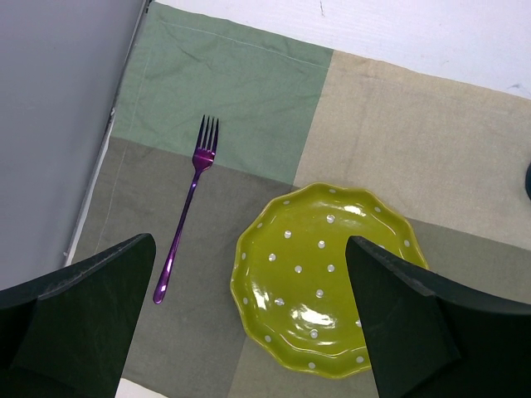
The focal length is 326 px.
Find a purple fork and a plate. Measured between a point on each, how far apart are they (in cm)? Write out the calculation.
Purple fork: pixel (203, 158), depth ≈ 35.7 cm
Plate: pixel (328, 282), depth ≈ 33.4 cm
Gap across the image ≈ 18.7 cm
Depth gap = 35.7 - 33.4 = 2.3 cm
Distance = √(gap across the image² + depth gap²) = √(18.7² + 2.3²) = 18.8 cm
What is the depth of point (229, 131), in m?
0.356
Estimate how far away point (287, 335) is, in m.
0.335
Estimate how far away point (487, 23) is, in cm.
34.3
